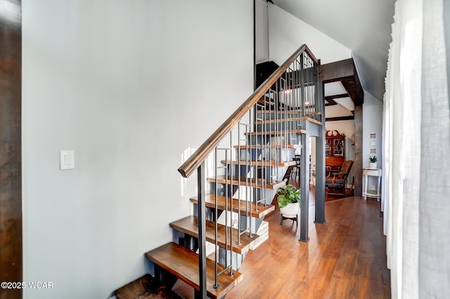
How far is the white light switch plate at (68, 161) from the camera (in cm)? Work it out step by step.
Endpoints: (67, 150), (67, 169)
Actual span ≈ 12.9 cm
Span in pixels = 169 − 150 = 19 px
Focal length ≈ 200 px
Depth = focal length × actual span / span in pixels = 200 × 12.9 / 19 = 135.8 cm
